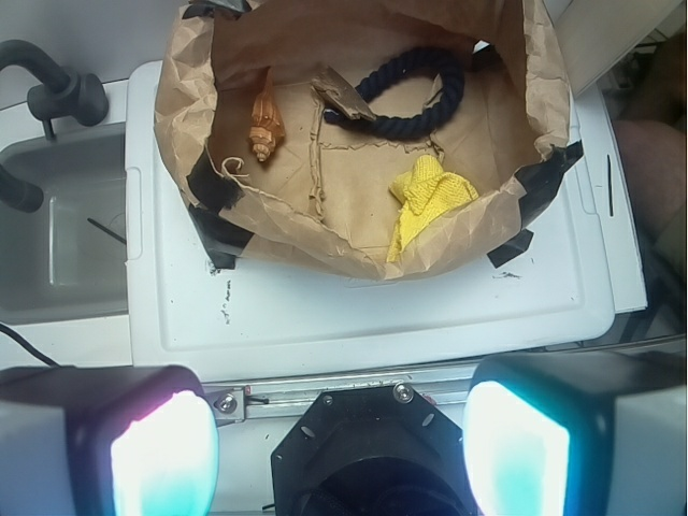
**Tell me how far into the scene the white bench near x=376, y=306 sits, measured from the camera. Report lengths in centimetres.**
Approx. 29.8 centimeters

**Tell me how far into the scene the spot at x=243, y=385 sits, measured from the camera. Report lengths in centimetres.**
Approx. 29.5 centimeters

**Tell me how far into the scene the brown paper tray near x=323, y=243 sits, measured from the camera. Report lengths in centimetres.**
Approx. 18.1 centimeters

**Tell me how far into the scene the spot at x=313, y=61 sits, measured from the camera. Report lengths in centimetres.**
Approx. 30.2 centimeters

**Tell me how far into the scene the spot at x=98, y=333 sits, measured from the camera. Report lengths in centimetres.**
Approx. 36.8 centimeters

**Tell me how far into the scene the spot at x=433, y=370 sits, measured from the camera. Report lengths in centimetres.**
Approx. 29.2 centimeters

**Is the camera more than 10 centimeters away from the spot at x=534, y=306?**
Yes

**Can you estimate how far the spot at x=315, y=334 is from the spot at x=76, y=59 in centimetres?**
Approx. 38.5 centimeters

